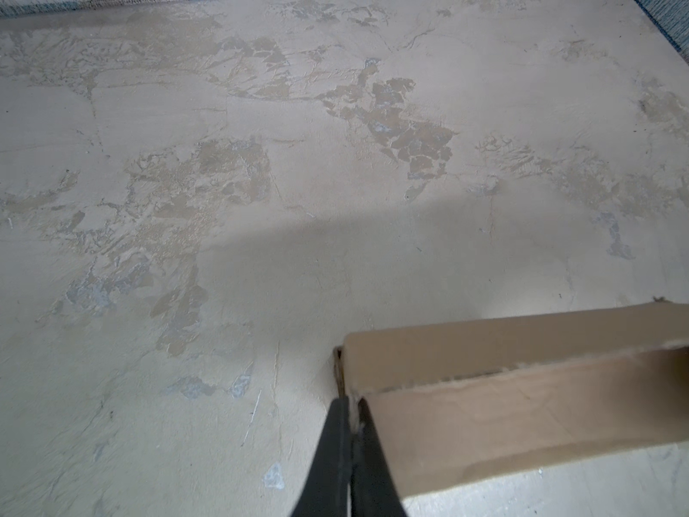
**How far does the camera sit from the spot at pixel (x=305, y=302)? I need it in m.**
0.275 m

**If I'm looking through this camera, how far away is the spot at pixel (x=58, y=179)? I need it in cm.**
28.9 cm

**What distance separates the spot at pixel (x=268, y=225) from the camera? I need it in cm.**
29.5 cm

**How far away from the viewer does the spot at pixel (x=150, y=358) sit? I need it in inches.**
9.8 in

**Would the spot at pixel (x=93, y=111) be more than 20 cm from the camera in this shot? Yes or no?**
yes

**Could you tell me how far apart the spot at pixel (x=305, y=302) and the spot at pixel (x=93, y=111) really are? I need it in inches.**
12.1 in

